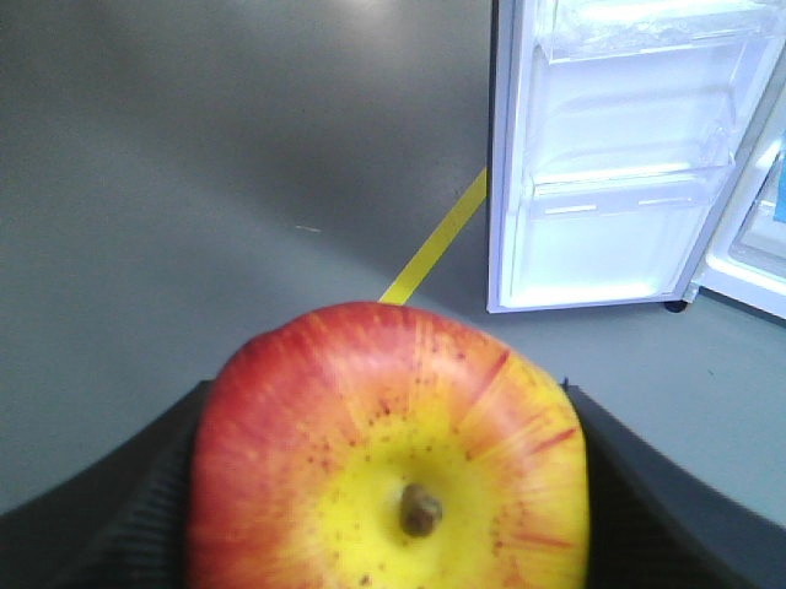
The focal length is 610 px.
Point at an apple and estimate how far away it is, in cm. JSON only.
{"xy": [381, 447], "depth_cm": 9.4}
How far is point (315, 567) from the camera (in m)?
0.09
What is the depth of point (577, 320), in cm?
126.4
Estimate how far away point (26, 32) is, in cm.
232.2
